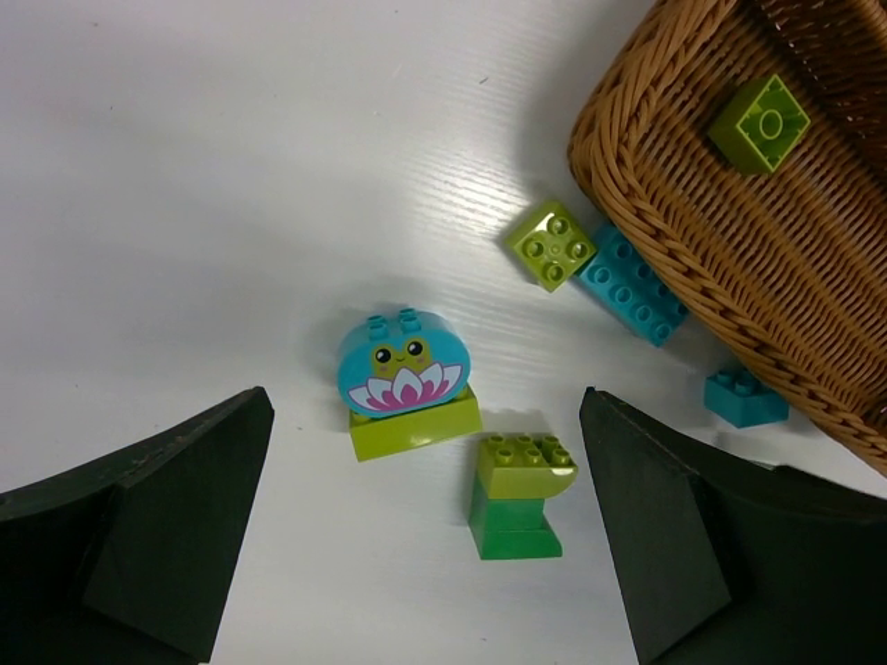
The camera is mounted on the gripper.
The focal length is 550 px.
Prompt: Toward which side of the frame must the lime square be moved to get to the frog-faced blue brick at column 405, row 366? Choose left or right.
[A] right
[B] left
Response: [B]

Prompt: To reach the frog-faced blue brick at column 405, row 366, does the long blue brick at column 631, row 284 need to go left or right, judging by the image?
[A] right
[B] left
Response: [B]

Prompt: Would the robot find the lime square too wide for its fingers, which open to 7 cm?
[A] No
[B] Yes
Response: [A]

